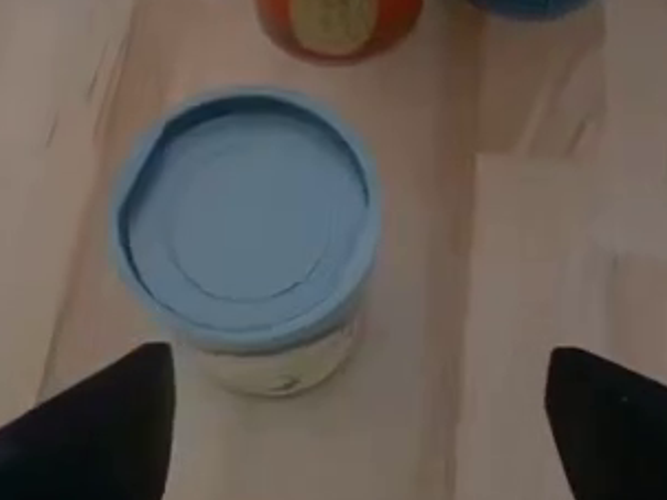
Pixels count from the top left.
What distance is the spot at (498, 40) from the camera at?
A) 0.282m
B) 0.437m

A) 0.282m

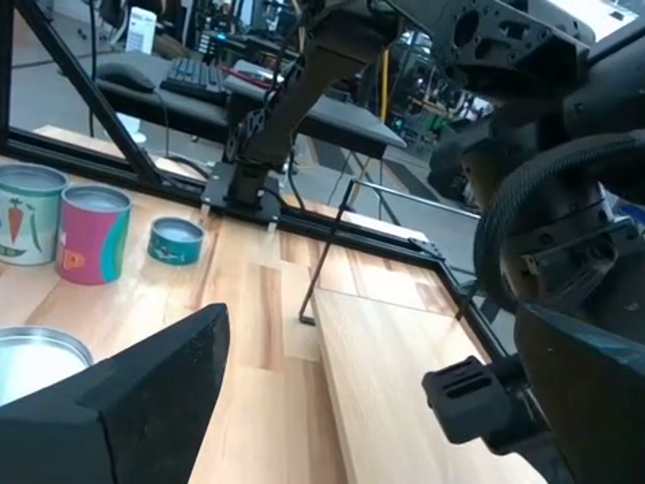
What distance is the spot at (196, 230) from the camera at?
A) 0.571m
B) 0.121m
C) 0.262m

A) 0.571m

